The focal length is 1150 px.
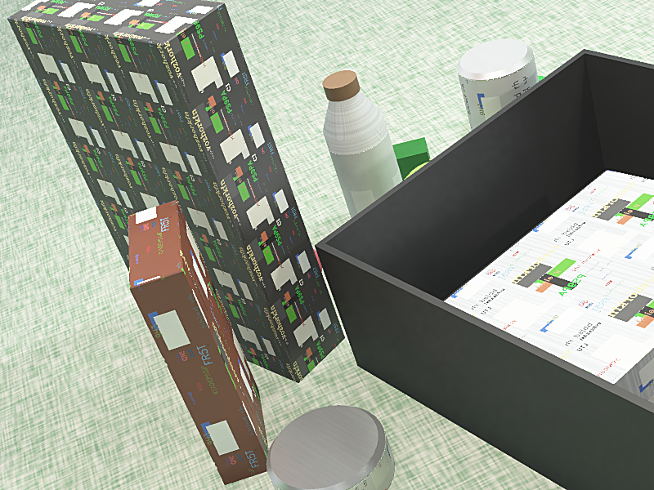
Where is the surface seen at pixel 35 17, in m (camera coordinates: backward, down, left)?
(-0.839, -0.166, 0.213)

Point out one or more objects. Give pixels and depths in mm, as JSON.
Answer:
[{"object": "can", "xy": [332, 452], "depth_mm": 777}, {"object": "box", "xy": [581, 283], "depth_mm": 797}]

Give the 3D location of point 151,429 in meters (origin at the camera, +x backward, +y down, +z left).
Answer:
(-0.904, 0.145, 0.138)

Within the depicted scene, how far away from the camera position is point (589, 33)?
122.1 centimetres

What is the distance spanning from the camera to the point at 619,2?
1259 mm

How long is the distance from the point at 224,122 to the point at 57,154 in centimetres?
61.6

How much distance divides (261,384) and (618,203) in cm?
31.0

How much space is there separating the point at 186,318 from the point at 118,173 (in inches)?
7.42

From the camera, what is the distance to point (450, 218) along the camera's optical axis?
35.52 inches

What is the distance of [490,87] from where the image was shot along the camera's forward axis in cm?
96.1

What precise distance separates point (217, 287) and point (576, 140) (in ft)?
1.081

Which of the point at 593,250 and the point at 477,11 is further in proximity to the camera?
the point at 477,11

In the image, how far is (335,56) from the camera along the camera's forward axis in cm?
134.9

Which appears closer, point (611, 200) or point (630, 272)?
point (630, 272)

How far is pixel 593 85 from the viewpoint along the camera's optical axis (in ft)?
3.137

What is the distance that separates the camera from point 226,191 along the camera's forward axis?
798 mm

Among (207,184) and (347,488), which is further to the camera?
(207,184)

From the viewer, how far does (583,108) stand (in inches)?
37.91
